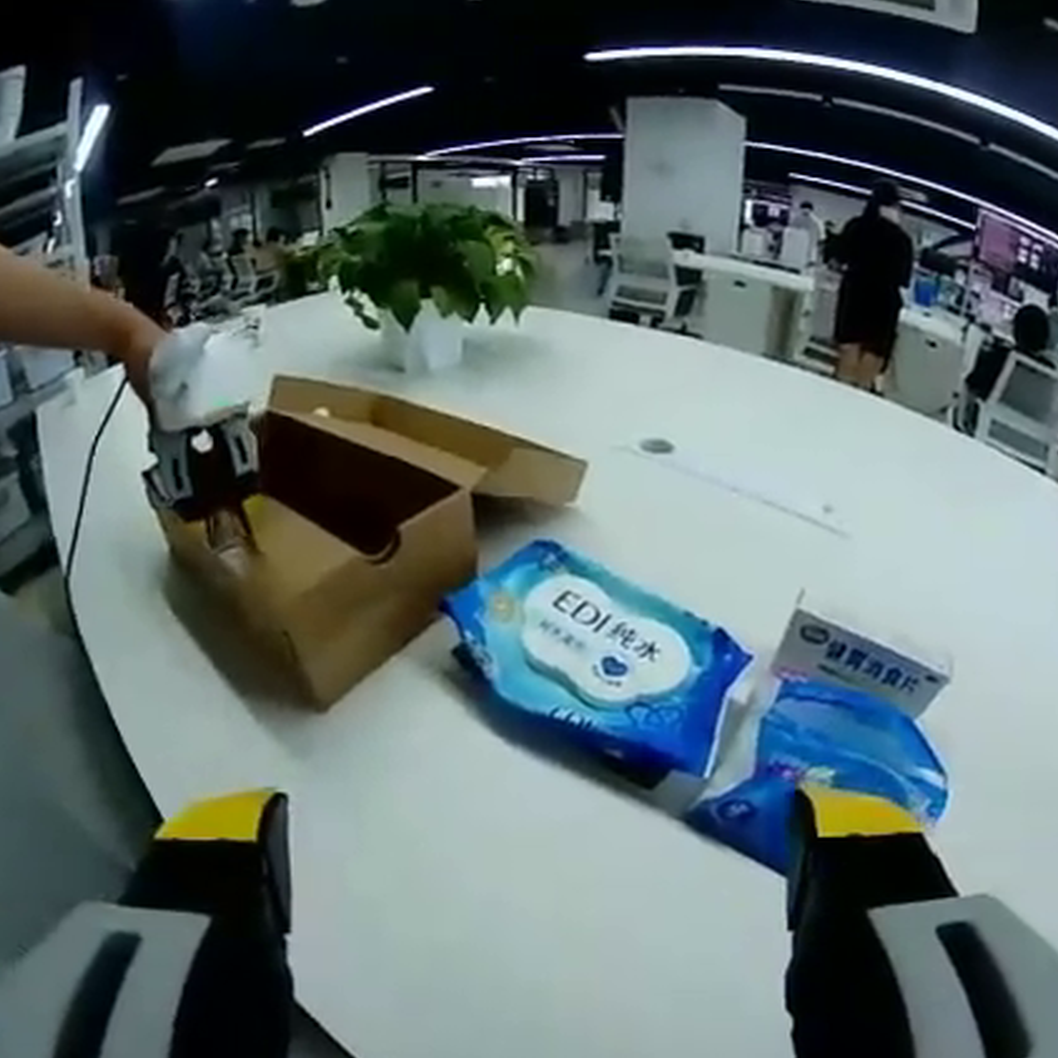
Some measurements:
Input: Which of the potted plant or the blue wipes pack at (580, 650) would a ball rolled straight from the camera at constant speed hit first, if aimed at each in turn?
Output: the blue wipes pack
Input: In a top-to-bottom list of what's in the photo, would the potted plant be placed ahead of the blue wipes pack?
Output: yes
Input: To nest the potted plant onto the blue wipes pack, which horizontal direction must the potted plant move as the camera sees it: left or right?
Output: right
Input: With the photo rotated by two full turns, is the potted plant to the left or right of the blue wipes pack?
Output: left
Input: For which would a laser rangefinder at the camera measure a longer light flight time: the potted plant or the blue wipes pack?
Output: the potted plant
